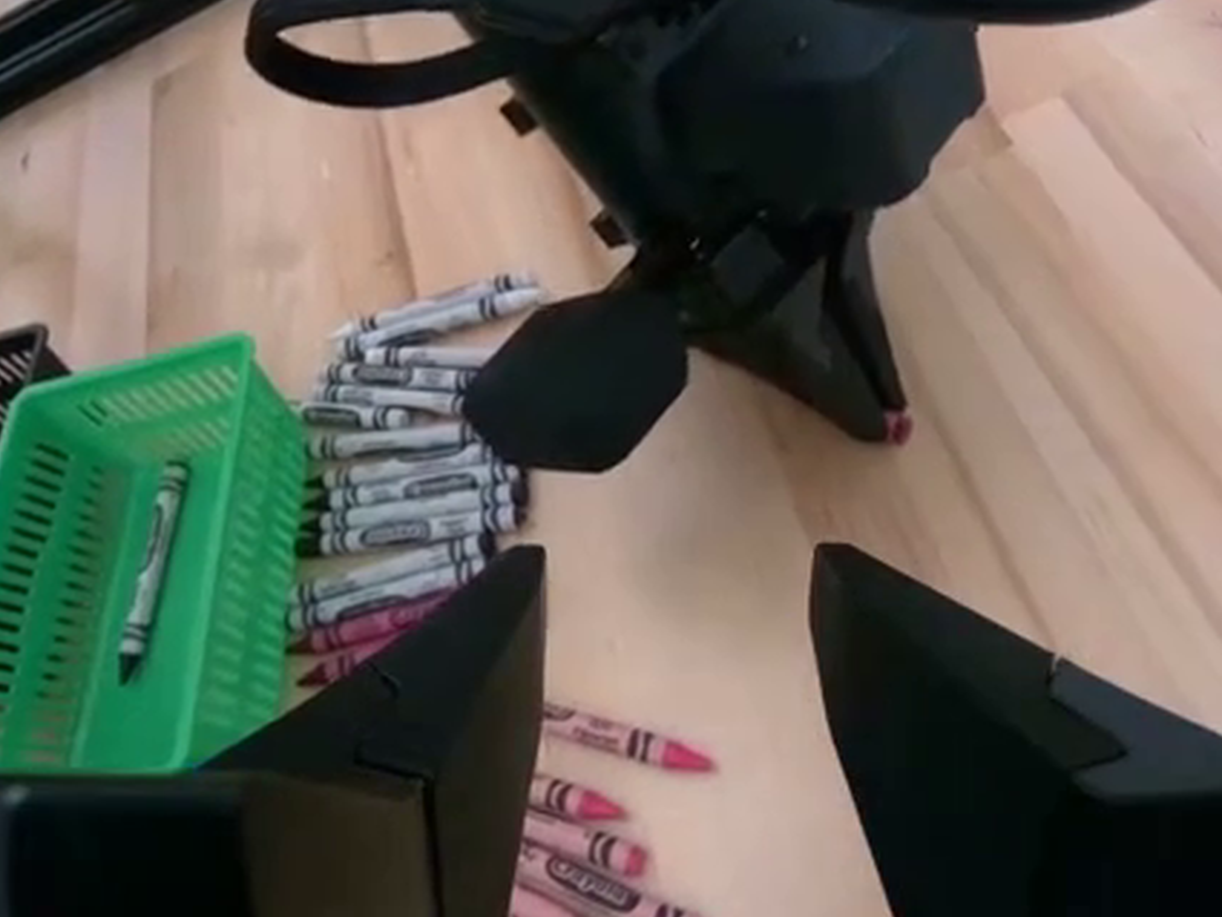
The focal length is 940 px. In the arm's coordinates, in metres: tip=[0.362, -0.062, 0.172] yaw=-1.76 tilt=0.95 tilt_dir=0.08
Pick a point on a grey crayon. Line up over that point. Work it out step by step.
Grey crayon: at (501, 283)
Spot straight below the gripper: (858, 804)
Error right in the picture ≈ -0.109 m
Error up in the picture ≈ 0.194 m
Picture right, in the arm's axes = (cos(yaw), sin(yaw)) = (cos(-1.76), sin(-1.76)) = (-0.188, -0.982)
Picture up, in the arm's axes = (-sin(yaw), cos(yaw)) = (0.982, -0.188)
Move = error right * picture right + error up * picture up = -0.109 * (-0.188, -0.982) + 0.194 * (0.982, -0.188) = (0.211, 0.071) m
New position = tip + move = (0.362, -0.062) + (0.211, 0.071) = (0.573, 0.009) m
Distance to move = sqrt(0.211^2 + 0.071^2) = 0.223 m
Lined up to begin with (within 0.02 m)? 0.223 >= 0.02, so no
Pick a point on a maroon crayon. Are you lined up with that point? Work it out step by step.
Maroon crayon: at (570, 725)
Spot straight below the gripper: (858, 804)
Error right in the picture ≈ -0.084 m
Error up in the picture ≈ 0.027 m
Picture right, in the arm's axes = (cos(yaw), sin(yaw)) = (cos(-1.76), sin(-1.76)) = (-0.188, -0.982)
Picture up, in the arm's axes = (-sin(yaw), cos(yaw)) = (0.982, -0.188)
Move = error right * picture right + error up * picture up = -0.084 * (-0.188, -0.982) + 0.027 * (0.982, -0.188) = (0.042, 0.077) m
New position = tip + move = (0.362, -0.062) + (0.042, 0.077) = (0.404, 0.015) m
Distance to move = sqrt(0.042^2 + 0.077^2) = 0.088 m
Lined up (within 0.02 m)? 0.088 >= 0.02, so no
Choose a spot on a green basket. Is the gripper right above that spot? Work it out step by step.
Green basket: at (35, 708)
Spot straight below the gripper: (858, 804)
Error right in the picture ≈ -0.284 m
Error up in the picture ≈ 0.041 m
Picture right, in the arm's axes = (cos(yaw), sin(yaw)) = (cos(-1.76), sin(-1.76)) = (-0.188, -0.982)
Picture up, in the arm's axes = (-sin(yaw), cos(yaw)) = (0.982, -0.188)
Move = error right * picture right + error up * picture up = -0.284 * (-0.188, -0.982) + 0.041 * (0.982, -0.188) = (0.094, 0.271) m
New position = tip + move = (0.362, -0.062) + (0.094, 0.271) = (0.456, 0.209) m
Distance to move = sqrt(0.094^2 + 0.271^2) = 0.287 m
Lined up (within 0.02 m)? 0.287 >= 0.02, so no
